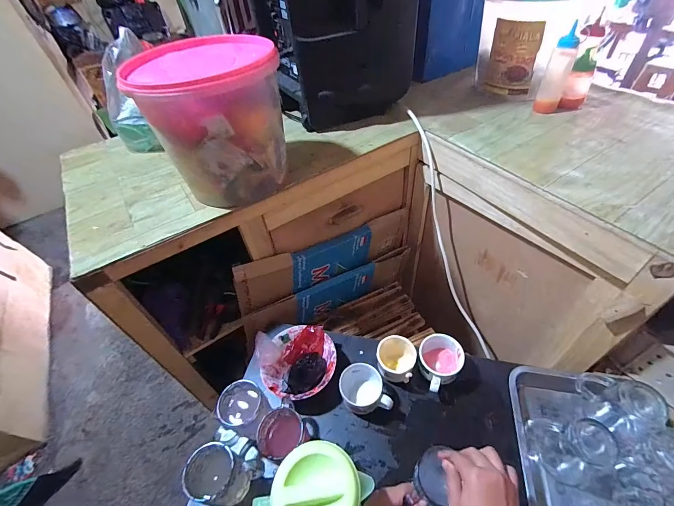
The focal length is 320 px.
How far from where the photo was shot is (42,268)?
2158mm

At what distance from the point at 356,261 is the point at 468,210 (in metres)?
0.329

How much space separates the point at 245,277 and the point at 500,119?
754mm

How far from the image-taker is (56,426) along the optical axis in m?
1.474

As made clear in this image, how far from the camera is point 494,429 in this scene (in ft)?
1.992

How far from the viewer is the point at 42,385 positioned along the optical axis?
158.0 cm

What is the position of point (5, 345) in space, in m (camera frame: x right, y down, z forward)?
(-1.527, 0.427, 1.545)

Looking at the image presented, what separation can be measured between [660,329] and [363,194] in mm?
702

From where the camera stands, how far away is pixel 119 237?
62.0cm

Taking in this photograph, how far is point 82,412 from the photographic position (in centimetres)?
151.9

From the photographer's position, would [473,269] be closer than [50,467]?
Yes

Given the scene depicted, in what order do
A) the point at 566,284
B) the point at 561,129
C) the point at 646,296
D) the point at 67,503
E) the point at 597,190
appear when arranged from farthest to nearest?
the point at 67,503 > the point at 561,129 > the point at 566,284 > the point at 597,190 > the point at 646,296

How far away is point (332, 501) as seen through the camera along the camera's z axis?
399mm

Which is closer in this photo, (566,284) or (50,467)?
(566,284)

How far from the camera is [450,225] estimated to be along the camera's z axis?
0.889 metres

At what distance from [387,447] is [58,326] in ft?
7.065

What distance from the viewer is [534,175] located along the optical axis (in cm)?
63.1

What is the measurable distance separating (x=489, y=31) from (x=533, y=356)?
2.893ft

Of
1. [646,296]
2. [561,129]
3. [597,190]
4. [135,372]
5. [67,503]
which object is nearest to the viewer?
[646,296]

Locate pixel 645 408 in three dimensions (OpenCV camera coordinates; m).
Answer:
(0.523, 0.262, 0.531)

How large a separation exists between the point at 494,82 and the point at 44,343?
2.299 metres

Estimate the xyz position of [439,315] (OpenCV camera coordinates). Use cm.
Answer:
(32.1, 19.5, 99.1)

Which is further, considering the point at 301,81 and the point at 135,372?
the point at 135,372
